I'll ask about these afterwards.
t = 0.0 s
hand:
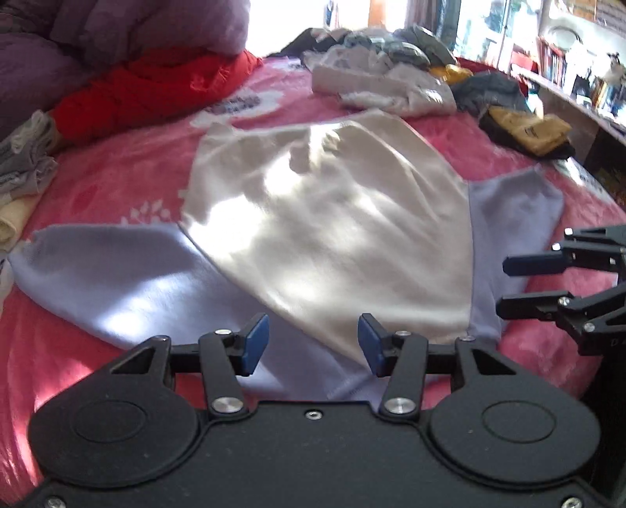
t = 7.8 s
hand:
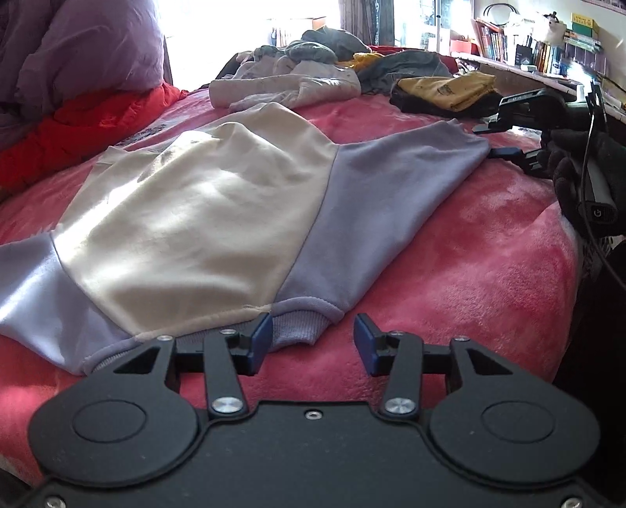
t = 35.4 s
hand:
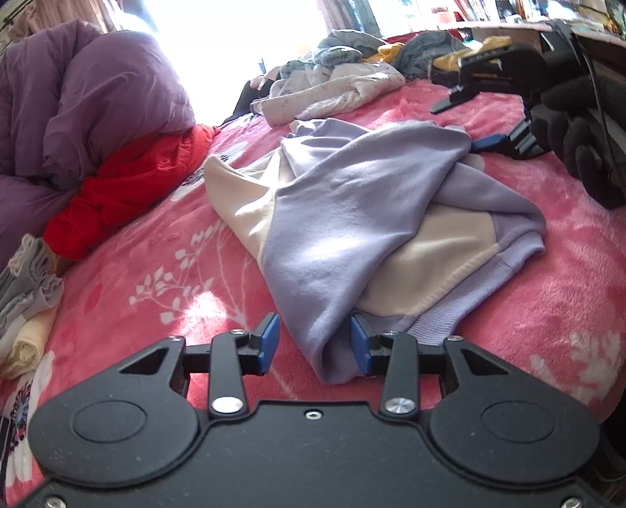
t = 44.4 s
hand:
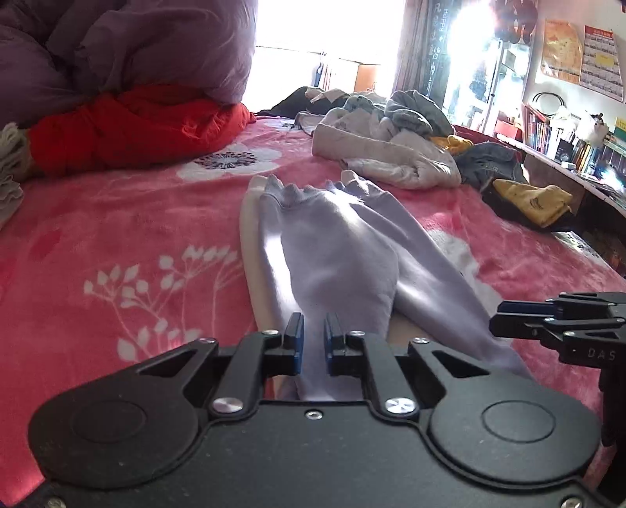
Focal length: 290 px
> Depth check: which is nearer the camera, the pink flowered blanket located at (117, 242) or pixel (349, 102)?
the pink flowered blanket located at (117, 242)
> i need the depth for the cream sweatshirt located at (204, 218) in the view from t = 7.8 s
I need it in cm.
23.4 cm
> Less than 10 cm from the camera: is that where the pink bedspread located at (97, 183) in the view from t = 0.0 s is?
no
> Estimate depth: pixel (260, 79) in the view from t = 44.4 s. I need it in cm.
287.7 cm
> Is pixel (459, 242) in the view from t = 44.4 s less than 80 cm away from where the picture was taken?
yes
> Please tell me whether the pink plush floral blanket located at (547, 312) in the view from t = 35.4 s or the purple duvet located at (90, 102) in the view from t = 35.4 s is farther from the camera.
the purple duvet
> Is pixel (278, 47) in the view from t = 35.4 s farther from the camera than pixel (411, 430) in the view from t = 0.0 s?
yes
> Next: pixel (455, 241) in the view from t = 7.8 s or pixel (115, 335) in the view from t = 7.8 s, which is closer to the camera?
pixel (115, 335) in the view from t = 7.8 s
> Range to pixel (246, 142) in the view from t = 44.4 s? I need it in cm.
63.3 cm
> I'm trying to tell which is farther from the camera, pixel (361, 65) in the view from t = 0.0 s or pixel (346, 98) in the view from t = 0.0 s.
pixel (361, 65) in the view from t = 0.0 s
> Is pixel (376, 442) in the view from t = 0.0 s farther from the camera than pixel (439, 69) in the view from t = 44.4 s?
no
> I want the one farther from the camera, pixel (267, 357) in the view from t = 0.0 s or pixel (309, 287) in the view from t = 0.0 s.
pixel (309, 287) in the view from t = 0.0 s
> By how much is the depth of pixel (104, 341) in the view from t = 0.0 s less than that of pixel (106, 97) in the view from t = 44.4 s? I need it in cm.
21.6 cm
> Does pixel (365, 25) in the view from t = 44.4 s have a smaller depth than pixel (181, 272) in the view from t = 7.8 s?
no
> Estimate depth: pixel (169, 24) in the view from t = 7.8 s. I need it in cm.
212.2 cm
